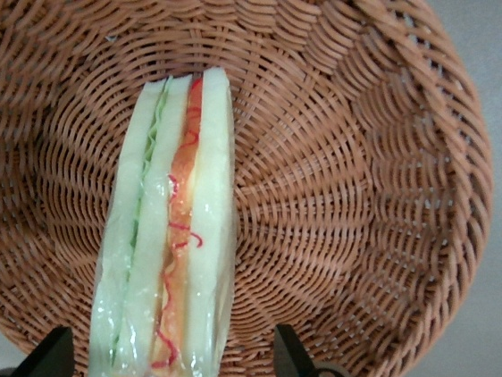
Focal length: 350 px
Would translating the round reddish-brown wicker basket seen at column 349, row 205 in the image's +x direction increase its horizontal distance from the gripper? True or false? true
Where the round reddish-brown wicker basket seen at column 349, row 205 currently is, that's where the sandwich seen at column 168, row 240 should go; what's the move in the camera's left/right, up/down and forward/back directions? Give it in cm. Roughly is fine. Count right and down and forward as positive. 10, -2, 6
